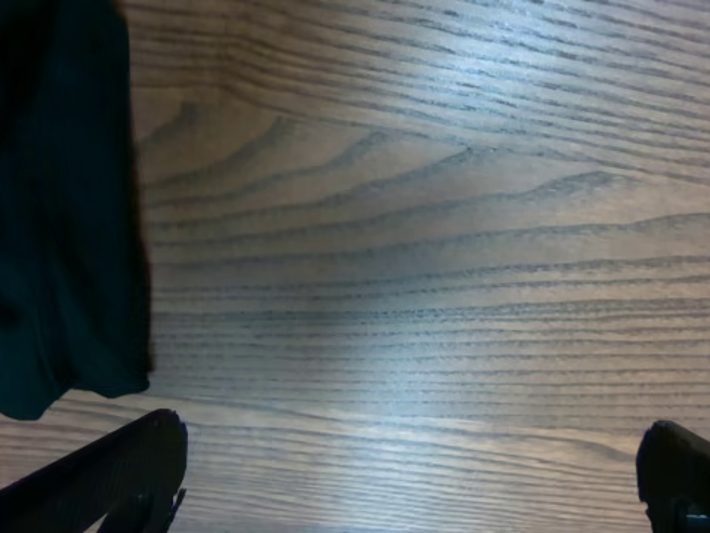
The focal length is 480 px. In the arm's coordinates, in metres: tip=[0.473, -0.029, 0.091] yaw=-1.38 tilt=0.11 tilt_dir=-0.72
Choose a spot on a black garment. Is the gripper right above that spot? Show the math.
Black garment: at (45, 280)
Where the gripper would land: (391, 262)
Gap right in the image: about -0.111 m
Gap up in the image: about 0.006 m, after correcting for the viewing angle (in raw pixels, the point is below the landing spot)
Image right, in the arm's axes = (cos(yaw), sin(yaw)) = (cos(-1.38), sin(-1.38)) = (0.190, -0.982)
Image up, in the arm's axes = (-sin(yaw), cos(yaw)) = (0.982, 0.190)
Move = gap right * image right + gap up * image up = -0.111 * (0.190, -0.982) + 0.006 * (0.982, 0.190) = (-0.015, 0.110) m
New position = tip + move = (0.473, -0.029) + (-0.015, 0.110) = (0.458, 0.081) m
Length of the move = sqrt((-0.015)^2 + 0.110^2) = 0.111 m
Lined up (within 0.02 m)? 0.111 >= 0.02, so no
